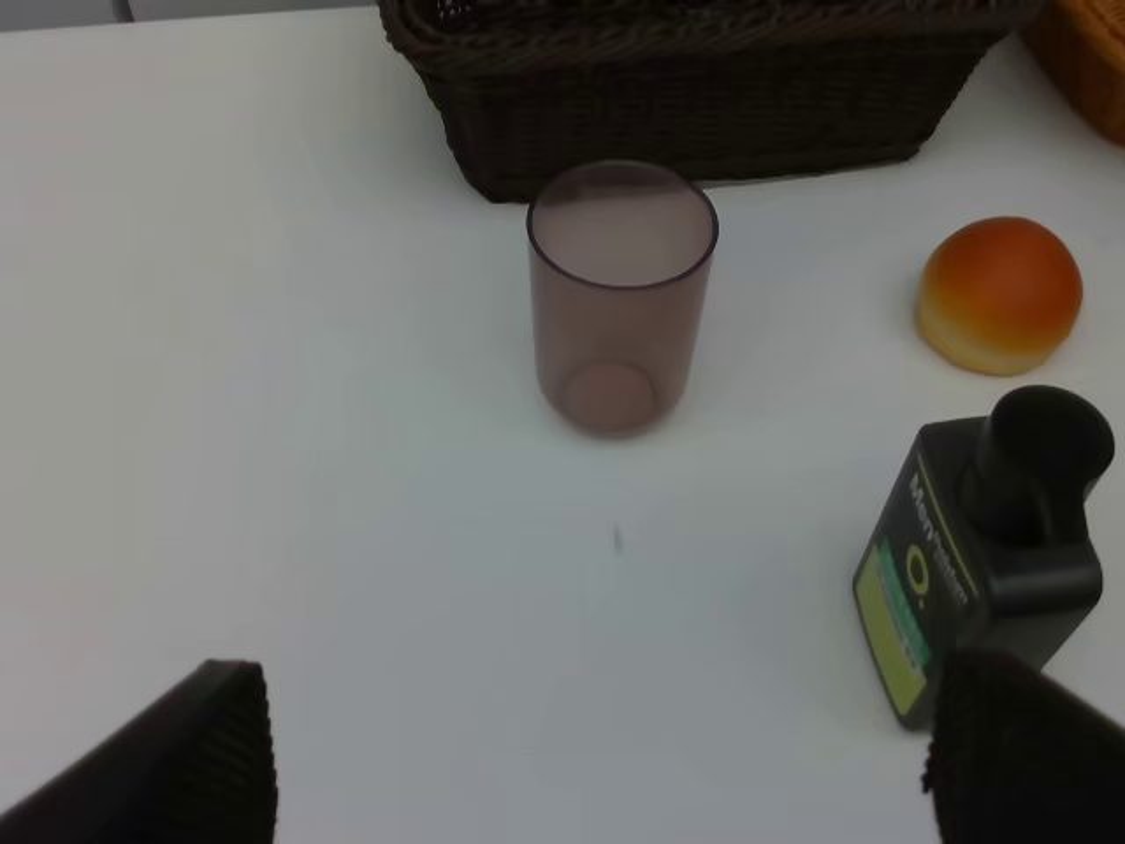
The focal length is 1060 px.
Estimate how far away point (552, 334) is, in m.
0.39
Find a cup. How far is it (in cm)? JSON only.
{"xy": [619, 292], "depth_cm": 35.3}
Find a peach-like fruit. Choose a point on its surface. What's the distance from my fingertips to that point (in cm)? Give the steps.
Where the fingertips would meet: at (601, 686), depth ≈ 12.4 cm
Peach-like fruit: at (1001, 292), depth ≈ 42.9 cm
Forward = object depth - fingertip depth = 42.9 - 12.4 = 30.5 cm
Right of the fingertips ≈ 16.8 cm
Down from the fingertips ≈ -8.4 cm
Straight-line distance = √(forward² + right² + down²) = √(30.5² + 16.8² + (-8.4)²) = 35.8 cm
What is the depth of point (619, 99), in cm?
46.8
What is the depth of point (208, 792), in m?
0.10
